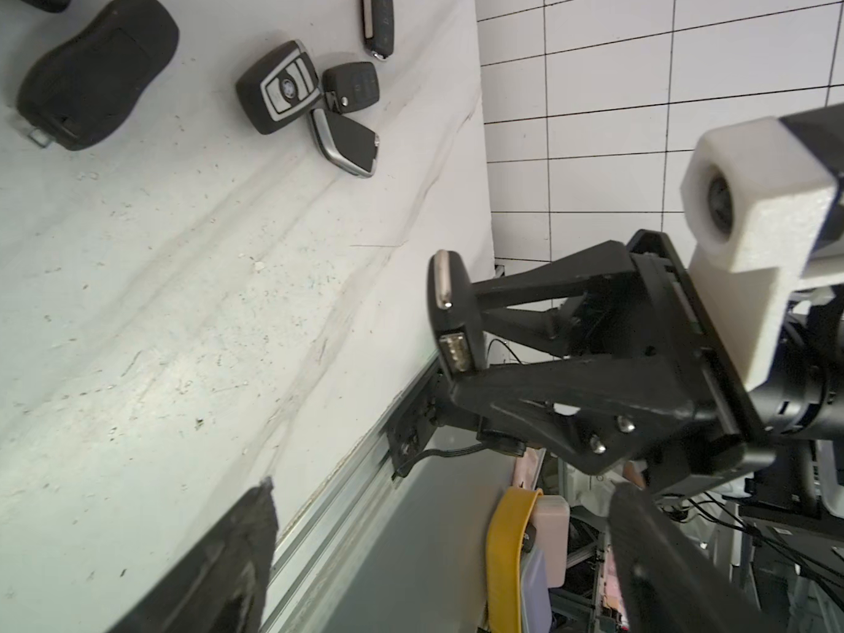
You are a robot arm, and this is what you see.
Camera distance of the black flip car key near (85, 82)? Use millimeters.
Somewhere near 172 mm.
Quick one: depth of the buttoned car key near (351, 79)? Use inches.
Somewhere near 13.2 in.
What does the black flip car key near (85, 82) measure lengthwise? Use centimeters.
7.8 cm, roughly.
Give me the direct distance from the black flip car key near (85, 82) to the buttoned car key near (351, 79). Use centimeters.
About 19.3 cm apart.
